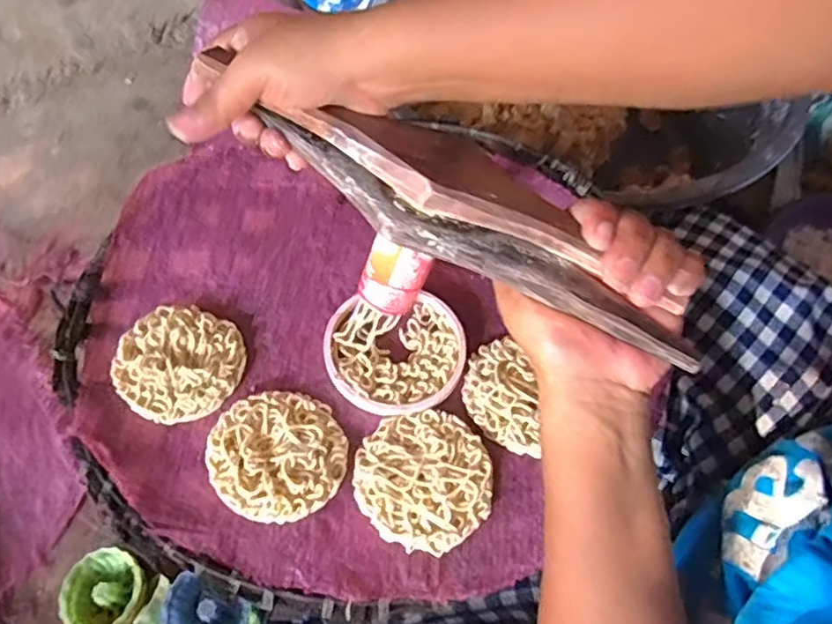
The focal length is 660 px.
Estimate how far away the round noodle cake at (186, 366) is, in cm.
40.7
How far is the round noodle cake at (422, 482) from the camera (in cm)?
37.3
